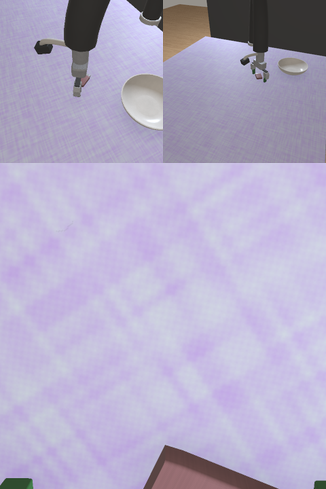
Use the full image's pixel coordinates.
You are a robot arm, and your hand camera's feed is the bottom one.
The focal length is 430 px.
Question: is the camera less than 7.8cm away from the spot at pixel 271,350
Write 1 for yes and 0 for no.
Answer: 0

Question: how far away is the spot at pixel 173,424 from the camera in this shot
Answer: 13.9cm, roughly.

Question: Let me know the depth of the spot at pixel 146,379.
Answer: Close to 13.5cm.

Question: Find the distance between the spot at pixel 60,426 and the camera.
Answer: Maybe 14.0cm.

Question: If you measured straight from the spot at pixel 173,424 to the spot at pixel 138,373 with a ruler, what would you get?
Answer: Roughly 2.1cm in a straight line.

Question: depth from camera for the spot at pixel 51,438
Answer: It's about 14.2cm away.

